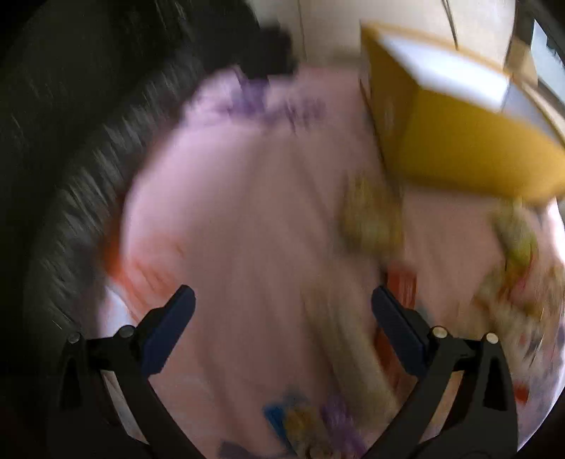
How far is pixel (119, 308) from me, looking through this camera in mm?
roughly 178 mm
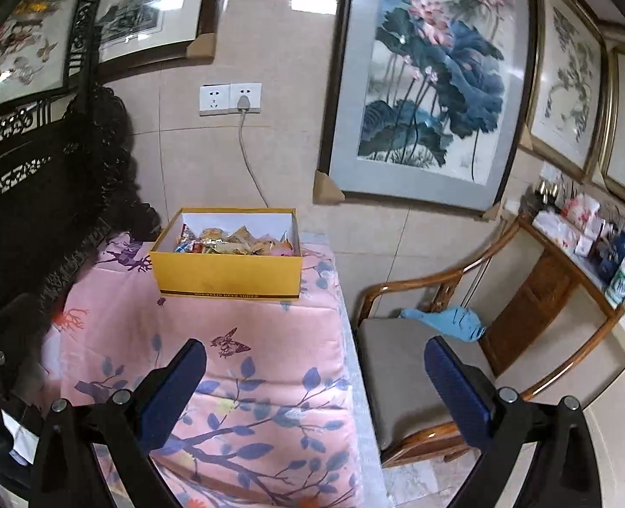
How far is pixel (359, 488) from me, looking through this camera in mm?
roughly 258 mm
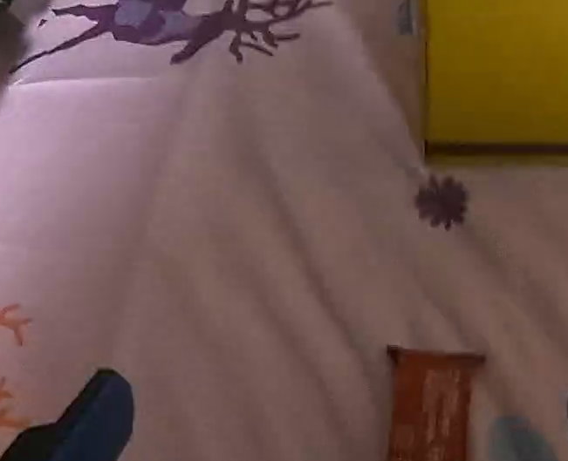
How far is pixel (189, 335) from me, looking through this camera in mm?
roughly 222 mm
